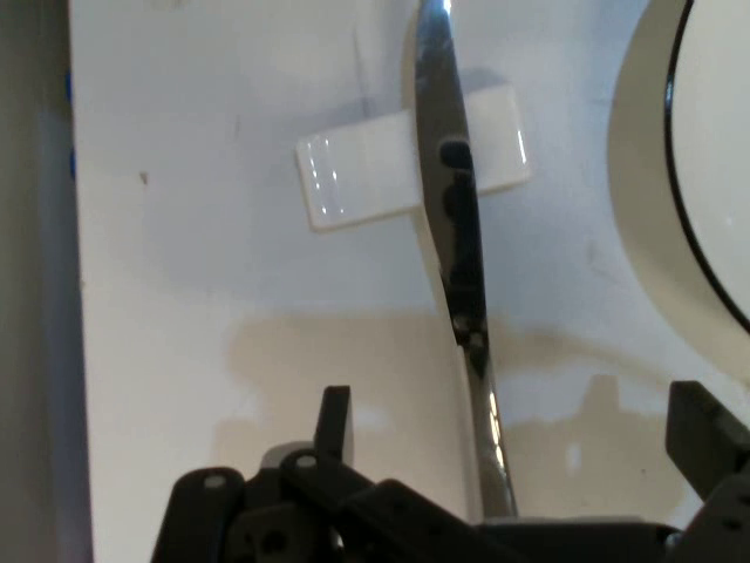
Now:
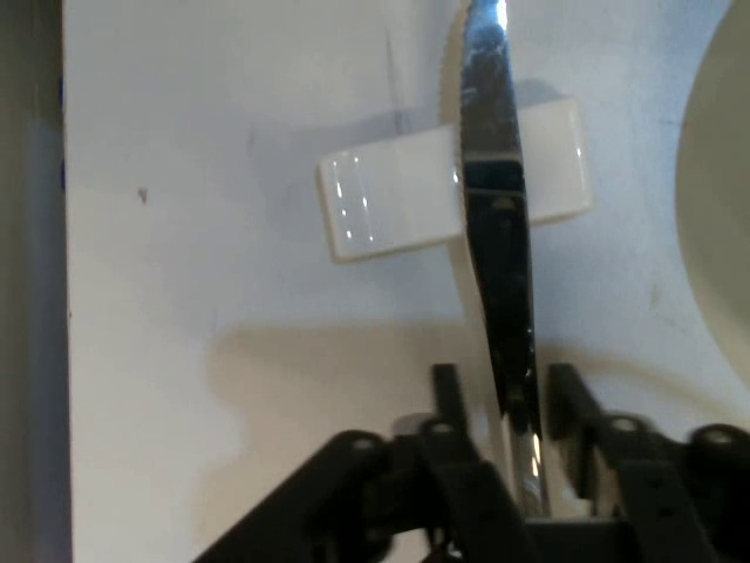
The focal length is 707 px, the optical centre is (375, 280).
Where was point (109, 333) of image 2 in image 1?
[118, 301]
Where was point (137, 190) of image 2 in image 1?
[139, 174]
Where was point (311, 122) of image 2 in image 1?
[289, 110]
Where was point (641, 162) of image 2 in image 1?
[576, 137]
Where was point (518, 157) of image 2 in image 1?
[465, 138]
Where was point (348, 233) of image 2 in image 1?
[323, 208]
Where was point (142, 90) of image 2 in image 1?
[140, 86]
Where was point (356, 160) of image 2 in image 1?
[327, 142]
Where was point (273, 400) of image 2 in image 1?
[263, 355]
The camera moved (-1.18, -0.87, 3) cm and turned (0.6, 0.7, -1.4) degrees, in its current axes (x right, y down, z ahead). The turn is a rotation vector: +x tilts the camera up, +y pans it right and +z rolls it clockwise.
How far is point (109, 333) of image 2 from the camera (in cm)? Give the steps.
In image 1: (118, 301)
Lens distortion: small
With the camera's turn undone = (118, 301) rotated by (-0.6, -0.7, 1.4) degrees = (108, 302)
Parallax in y = 302 − 333 = -31 px
Pixels from centre = 302 − 280 = 22 px
Depth = (focal length × move down − pixels from centre × move ahead) ÷ parallax = (707 × (-0.87) − 22 × 3) ÷ (-31) = (-615.09 − 66) ÷ (-31) = -681.09 ÷ (-31) = 22.0 cm
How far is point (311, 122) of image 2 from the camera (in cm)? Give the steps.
In image 1: (289, 110)
Lens distortion: small
With the camera's turn undone = (289, 110) rotated by (-0.6, -0.7, 1.4) degrees = (285, 115)
Parallax in x = 285 − 311 = -26 px
Pixels from centre = 285 − 375 = -90 px
Depth = (focal length × move right − pixels from centre × move ahead) ÷ parallax = (707 × (-1.18) − (-90) × 3) ÷ (-26) = (-834.26 − (-270)) ÷ (-26) = -564.26 ÷ (-26) = 21.7 cm
